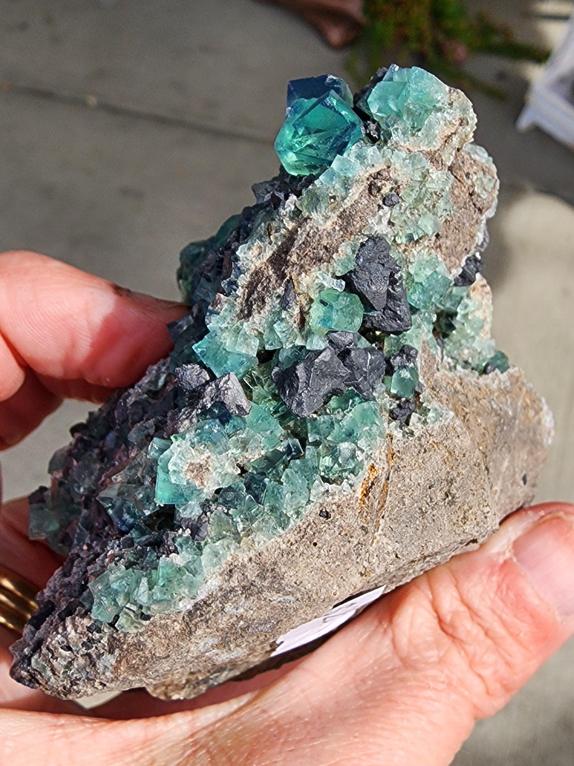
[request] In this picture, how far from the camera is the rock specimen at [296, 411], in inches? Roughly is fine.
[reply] approx. 7 inches
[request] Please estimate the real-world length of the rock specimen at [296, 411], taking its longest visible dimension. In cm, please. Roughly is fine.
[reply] approx. 11 centimetres
